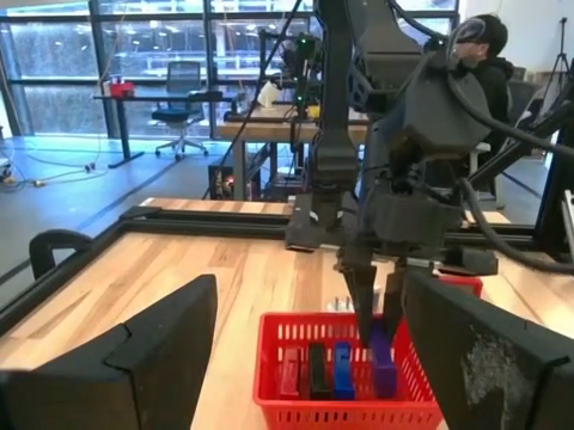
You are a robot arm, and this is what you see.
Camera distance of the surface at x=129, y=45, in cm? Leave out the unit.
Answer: 431.9
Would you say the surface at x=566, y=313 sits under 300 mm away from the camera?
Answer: No.
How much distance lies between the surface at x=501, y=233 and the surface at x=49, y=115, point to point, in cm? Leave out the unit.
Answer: 531.7
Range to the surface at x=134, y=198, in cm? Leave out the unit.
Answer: 333.8
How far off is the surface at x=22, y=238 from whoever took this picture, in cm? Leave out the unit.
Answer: 263.0
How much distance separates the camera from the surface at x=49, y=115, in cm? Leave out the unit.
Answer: 466.6
